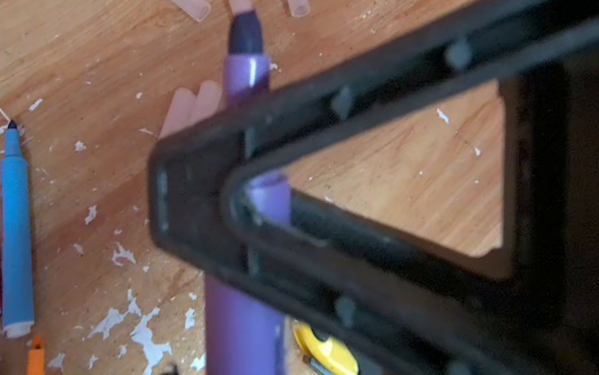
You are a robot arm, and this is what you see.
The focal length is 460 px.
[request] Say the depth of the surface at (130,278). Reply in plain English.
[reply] Along the camera's viewing axis, the surface at (130,278) is 279 mm out.
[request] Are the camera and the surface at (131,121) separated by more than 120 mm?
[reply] Yes.
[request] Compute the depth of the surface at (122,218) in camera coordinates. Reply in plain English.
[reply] The estimated depth of the surface at (122,218) from the camera is 287 mm.
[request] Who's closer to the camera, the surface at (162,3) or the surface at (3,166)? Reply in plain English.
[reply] Of the surface at (162,3) and the surface at (3,166), nearest the camera position is the surface at (3,166).
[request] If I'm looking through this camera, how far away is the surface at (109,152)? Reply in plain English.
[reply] From the lens, the surface at (109,152) is about 297 mm away.
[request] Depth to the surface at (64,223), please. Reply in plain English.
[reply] The surface at (64,223) sits 281 mm from the camera.
